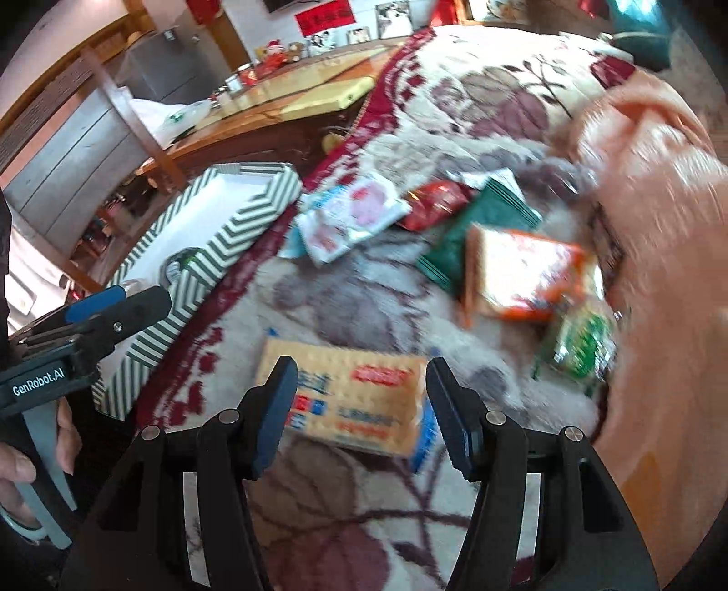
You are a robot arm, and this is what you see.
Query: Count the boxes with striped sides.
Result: There is one box with striped sides.
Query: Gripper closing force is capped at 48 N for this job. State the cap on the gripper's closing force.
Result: The closing force is capped at 48 N.
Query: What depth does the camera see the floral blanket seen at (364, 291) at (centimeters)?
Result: 19.9
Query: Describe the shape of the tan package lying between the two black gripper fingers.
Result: Roughly rectangular
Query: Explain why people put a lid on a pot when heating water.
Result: A lid keeps heat and steam in, so the water boils faster.
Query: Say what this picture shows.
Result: A black gripper reaches over a floral blanket scattered with colourful packets, with a striped box on the left and a wooden surface holding various items behind.
